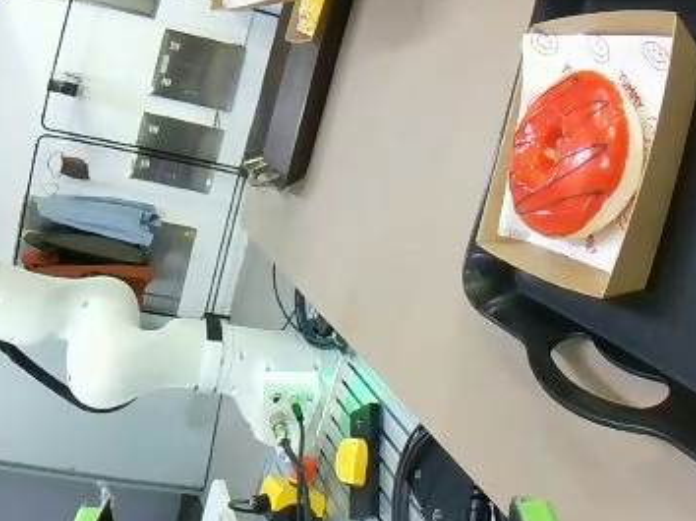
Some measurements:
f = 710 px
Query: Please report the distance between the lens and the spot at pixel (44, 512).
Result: ~179.1 in
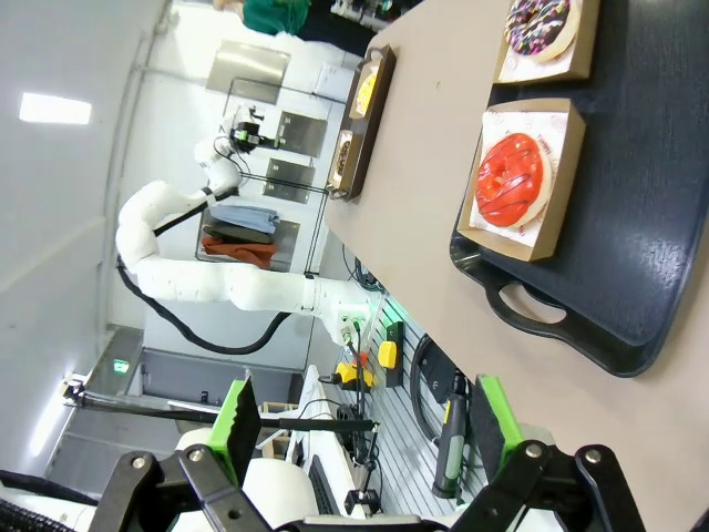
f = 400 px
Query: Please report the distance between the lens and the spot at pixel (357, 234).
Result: ~34.5 in
